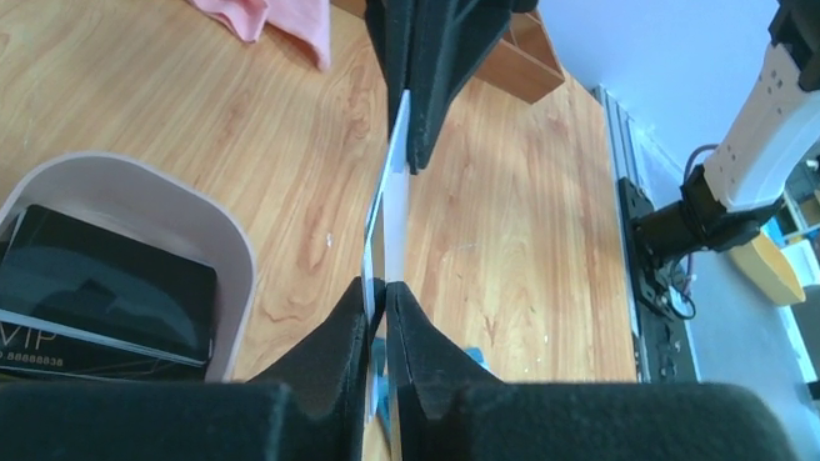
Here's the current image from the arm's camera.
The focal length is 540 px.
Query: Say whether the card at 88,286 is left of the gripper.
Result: yes
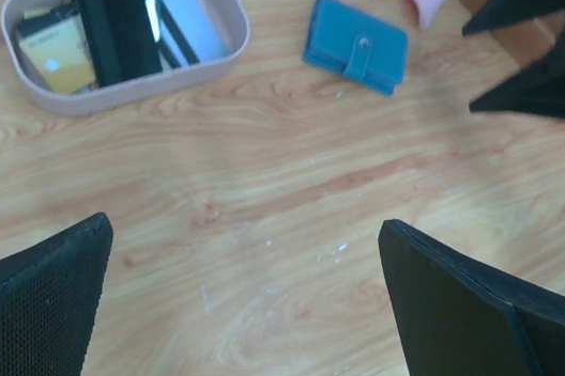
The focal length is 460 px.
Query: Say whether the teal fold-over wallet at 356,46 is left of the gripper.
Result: no
